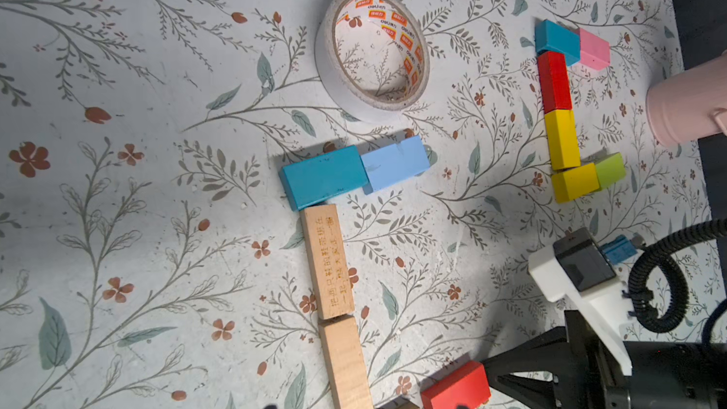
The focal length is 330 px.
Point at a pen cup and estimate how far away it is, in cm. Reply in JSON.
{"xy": [718, 98], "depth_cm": 39.7}
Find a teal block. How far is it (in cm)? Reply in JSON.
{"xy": [555, 39], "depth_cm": 36.2}
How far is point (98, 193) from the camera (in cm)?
18.7
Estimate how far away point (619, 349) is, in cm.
21.9
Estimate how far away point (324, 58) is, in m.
0.238
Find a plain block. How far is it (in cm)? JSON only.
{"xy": [328, 175], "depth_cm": 23.5}
